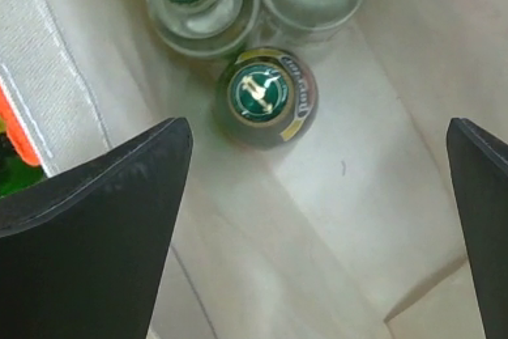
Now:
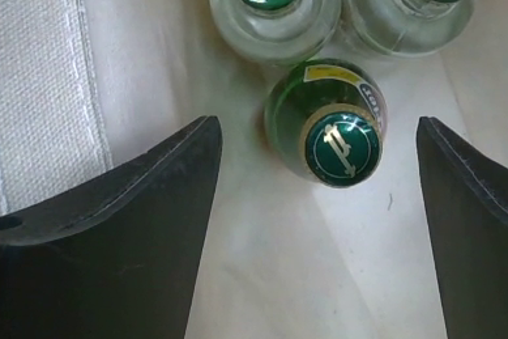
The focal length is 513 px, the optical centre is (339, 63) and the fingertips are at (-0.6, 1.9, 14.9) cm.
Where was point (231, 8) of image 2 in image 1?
[164, 11]
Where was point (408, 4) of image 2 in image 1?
out of view
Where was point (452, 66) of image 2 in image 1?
[373, 40]
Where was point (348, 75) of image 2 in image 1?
[271, 52]
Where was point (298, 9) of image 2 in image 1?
[218, 3]
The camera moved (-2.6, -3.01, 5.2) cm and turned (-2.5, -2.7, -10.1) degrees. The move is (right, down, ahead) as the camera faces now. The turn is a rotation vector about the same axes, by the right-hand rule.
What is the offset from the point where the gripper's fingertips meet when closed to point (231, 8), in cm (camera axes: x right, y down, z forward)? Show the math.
Same point in image 1: (164, 11)
Lens distortion: small
Without the rotation = (164, 11) rotated by (2.5, 2.7, 10.1) degrees = (203, -38)
Parallax in y = -38 - 8 = -46 px
Pixels from centre = -38 - 63 = -101 px
Depth = (focal length × move down - pixels from centre × move ahead) / parallax = (513 × (-3.01) - (-101) × 5.2) / (-46) = (-1544.13 - (-525.2)) / (-46) = -1018.93 / (-46) = 22.2 cm
Right of the camera = (x - centre x) × depth / focal length = (231 - 339) × 22.2 / 513 = -4.7 cm
Down from the camera = (y - centre y) × depth / focal length = (8 - 63) × 22.2 / 513 = -2.4 cm
From the fingertips = (right, down, depth) - fingertips = (-4.7, -2.4, 22.2) - (-0.6, 1.9, 14.9) = (-4.1, -4.3, 7.3) cm
Between the fingers? no
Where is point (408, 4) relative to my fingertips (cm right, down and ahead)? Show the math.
Same point in image 1: out of view, so can't triangulate
Depth by eye ≈ 21.6 cm
Right of the camera = (x - centre x) × depth / focal length = (408 - 339) × 21.6 / 513 = 2.9 cm
Down from the camera = (y - centre y) × depth / focal length = (4 - 63) × 21.6 / 513 = -2.5 cm
From the fingertips = (right, down, depth) - fingertips = (2.9, -2.5, 21.6) - (-0.6, 1.9, 14.9) = (3.5, -4.4, 6.7) cm
Between the fingers? no
